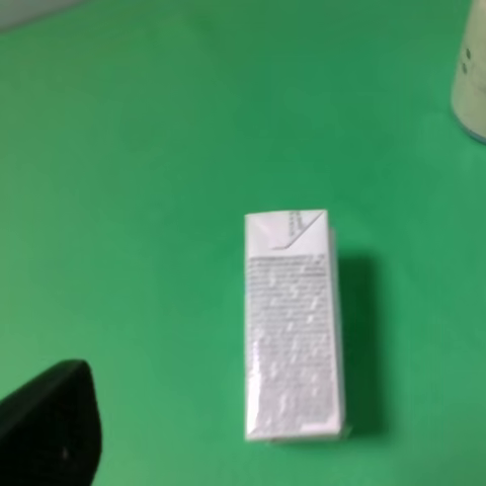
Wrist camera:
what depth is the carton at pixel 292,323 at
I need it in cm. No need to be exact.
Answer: 28 cm
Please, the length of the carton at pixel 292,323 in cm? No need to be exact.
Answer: 10 cm
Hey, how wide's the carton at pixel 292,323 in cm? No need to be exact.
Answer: 4 cm
